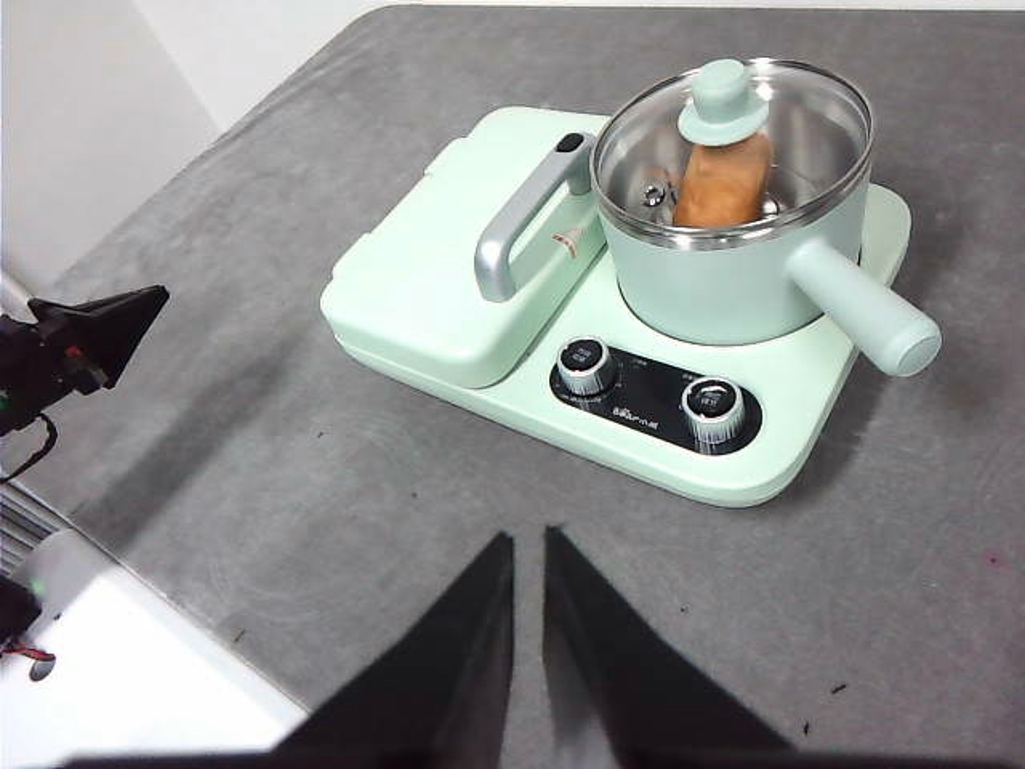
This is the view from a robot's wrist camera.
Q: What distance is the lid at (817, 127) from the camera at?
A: The camera is 42.2 cm from the lid at (817, 127).
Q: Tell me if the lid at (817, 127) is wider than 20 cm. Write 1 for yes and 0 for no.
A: 0
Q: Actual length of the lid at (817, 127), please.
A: Roughly 15.1 cm.
